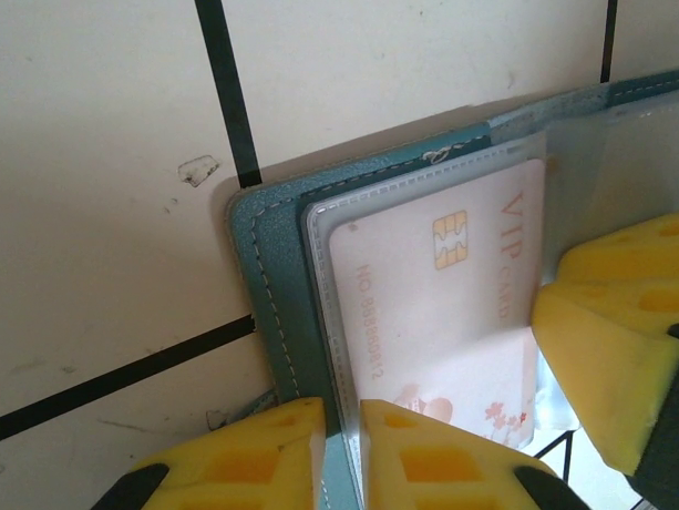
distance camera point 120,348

7.1 cm

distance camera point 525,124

9.9 cm

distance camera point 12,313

6.2 cm

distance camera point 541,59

10.1 cm

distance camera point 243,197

7.3 cm

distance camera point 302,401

8.6 cm

